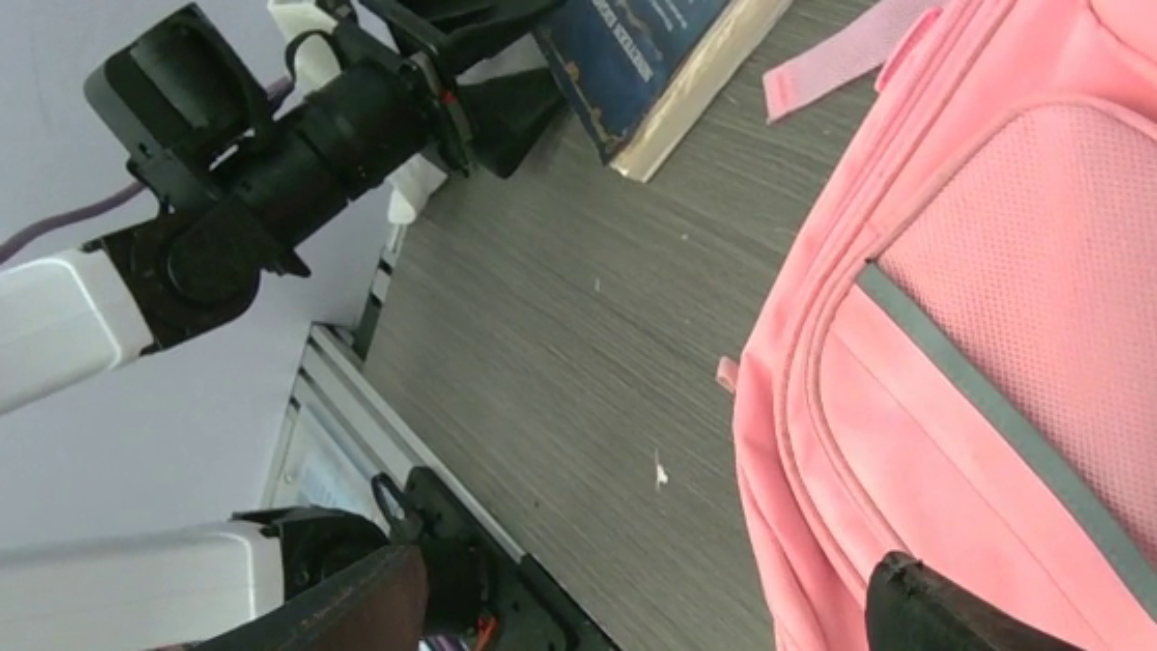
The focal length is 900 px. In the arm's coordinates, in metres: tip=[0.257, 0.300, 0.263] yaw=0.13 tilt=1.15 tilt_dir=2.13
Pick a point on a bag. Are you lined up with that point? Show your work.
Bag: at (1116, 386)
Going straight down, the gripper lands at: (1039, 555)
Offset right in the picture ≈ 0.025 m
Offset up in the picture ≈ 0.050 m
Picture right, in the arm's axes = (cos(yaw), sin(yaw)) = (cos(0.13), sin(0.13)) = (0.992, 0.130)
Picture up, in the arm's axes = (-sin(yaw), cos(yaw)) = (-0.130, 0.992)
Move = offset right × picture right + offset up × picture up = 0.025 × (0.992, 0.130) + 0.050 × (-0.130, 0.992) = (0.018, 0.053) m
Goal = tip + move = (0.257, 0.300) + (0.018, 0.053) = (0.275, 0.353) m
Length of the move = √(0.018² + 0.053²) = 0.056 m
Lined up (within 0.02 m)? 0.056 ≥ 0.02, so no
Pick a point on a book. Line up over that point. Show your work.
Book: at (652, 34)
Going straight down, the gripper lands at: (1039, 555)
Offset right in the picture ≈ -0.190 m
Offset up in the picture ≈ 0.264 m
Picture right, in the arm's axes = (cos(yaw), sin(yaw)) = (cos(0.13), sin(0.13)) = (0.992, 0.130)
Picture up, in the arm's axes = (-sin(yaw), cos(yaw)) = (-0.130, 0.992)
Move = offset right × picture right + offset up × picture up = -0.190 × (0.992, 0.130) + 0.264 × (-0.130, 0.992) = (-0.223, 0.237) m
Goal = tip + move = (0.257, 0.300) + (-0.223, 0.237) = (0.034, 0.537) m
Length of the move = √((-0.223)² + 0.237²) = 0.325 m
Lined up already (within 0.02 m)? 0.325 ≥ 0.02, so no
